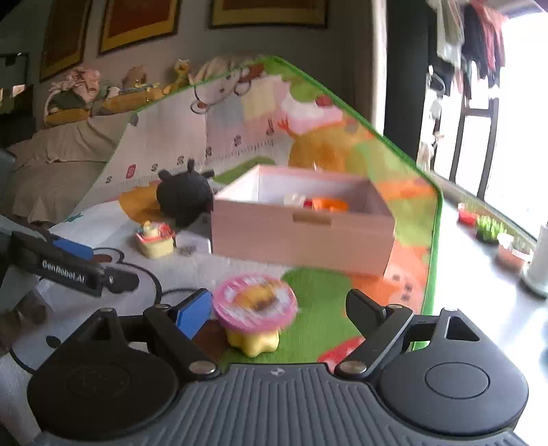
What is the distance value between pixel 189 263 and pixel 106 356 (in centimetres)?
22.5

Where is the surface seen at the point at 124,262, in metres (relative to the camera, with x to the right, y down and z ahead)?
(-0.179, 0.037, 0.257)

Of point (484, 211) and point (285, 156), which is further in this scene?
point (484, 211)

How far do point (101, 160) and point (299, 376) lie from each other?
65.97 inches

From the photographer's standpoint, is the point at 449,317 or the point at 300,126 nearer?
the point at 449,317

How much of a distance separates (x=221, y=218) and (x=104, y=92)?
1722 mm

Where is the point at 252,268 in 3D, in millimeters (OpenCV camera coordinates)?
(-27, 39, 270)

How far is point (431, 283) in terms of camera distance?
0.251m

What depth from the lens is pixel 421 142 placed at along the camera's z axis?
128.1cm

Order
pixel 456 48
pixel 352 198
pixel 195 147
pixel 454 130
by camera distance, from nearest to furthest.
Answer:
pixel 352 198, pixel 195 147, pixel 456 48, pixel 454 130

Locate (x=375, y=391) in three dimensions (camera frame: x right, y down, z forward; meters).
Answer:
(0.023, 0.037, 0.047)

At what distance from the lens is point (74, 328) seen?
15.8cm

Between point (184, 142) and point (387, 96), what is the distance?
896 millimetres

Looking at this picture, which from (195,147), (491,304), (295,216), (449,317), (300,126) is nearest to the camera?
(449,317)

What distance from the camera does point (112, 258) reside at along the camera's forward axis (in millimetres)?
262

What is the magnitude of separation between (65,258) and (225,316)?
138 mm

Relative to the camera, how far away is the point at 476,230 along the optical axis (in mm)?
1753

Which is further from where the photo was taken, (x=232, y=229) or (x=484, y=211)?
(x=484, y=211)

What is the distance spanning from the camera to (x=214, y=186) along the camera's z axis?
0.535 meters

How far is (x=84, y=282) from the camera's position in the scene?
15.3 cm

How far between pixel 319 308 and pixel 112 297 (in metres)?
0.198

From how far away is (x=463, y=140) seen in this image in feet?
7.929

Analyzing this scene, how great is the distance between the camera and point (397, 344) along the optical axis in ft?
0.225
